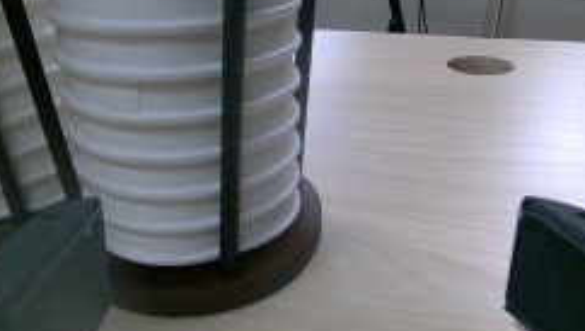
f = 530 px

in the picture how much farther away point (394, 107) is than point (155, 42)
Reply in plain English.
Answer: I'd say 20.1 centimeters.
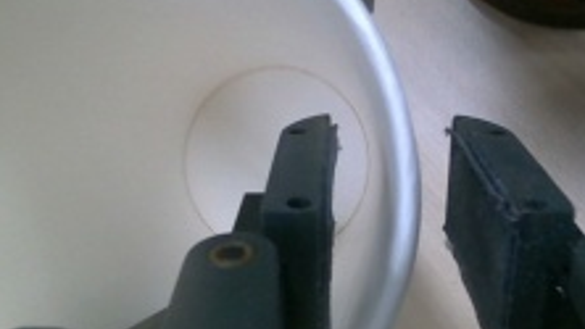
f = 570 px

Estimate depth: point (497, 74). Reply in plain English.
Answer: The depth is 18.4 centimeters.
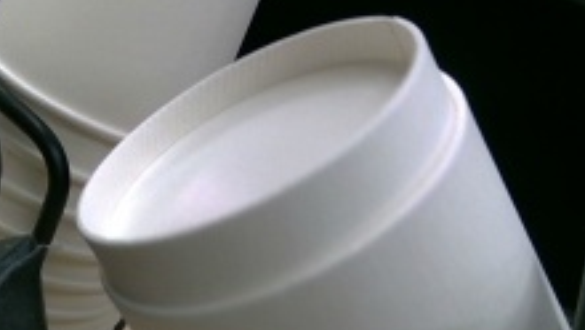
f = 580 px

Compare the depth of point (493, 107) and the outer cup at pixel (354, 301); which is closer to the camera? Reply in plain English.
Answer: Should be the outer cup at pixel (354, 301).
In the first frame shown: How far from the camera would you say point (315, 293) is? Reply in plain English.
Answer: Somewhere near 19.5 centimeters.
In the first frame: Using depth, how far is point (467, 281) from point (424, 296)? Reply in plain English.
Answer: Roughly 1.9 centimeters in a straight line.
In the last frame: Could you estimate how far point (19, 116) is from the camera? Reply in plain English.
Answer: That's 16.5 centimeters.
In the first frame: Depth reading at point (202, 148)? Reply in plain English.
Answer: Around 16.8 centimeters.
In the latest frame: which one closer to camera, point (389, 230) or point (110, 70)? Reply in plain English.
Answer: The nearer one is point (389, 230).
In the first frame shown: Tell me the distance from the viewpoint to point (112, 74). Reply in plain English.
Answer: I'd say 15.5 centimeters.
